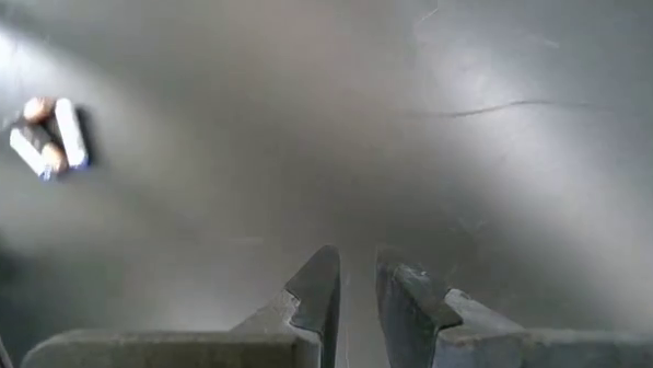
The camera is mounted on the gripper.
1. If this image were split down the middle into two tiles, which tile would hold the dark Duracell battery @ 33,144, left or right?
left
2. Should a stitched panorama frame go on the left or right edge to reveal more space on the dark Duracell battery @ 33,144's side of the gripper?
left
